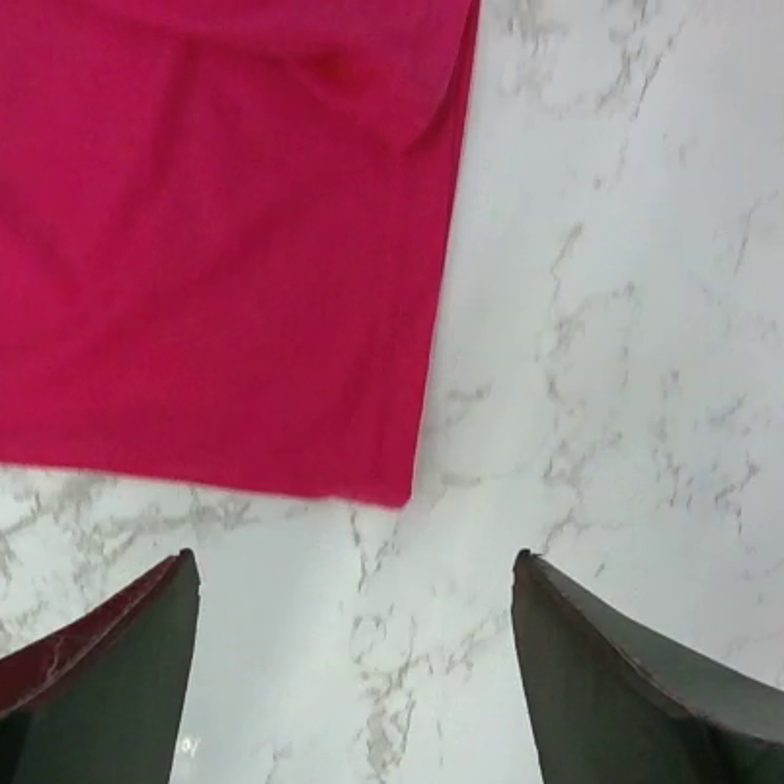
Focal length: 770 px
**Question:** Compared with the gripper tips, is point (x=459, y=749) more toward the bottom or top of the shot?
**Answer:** Bottom.

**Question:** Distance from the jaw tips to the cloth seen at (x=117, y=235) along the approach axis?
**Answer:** Approximately 15.5 centimetres.

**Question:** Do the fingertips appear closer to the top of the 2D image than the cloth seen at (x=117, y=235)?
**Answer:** No.

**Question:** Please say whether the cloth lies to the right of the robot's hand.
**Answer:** No.

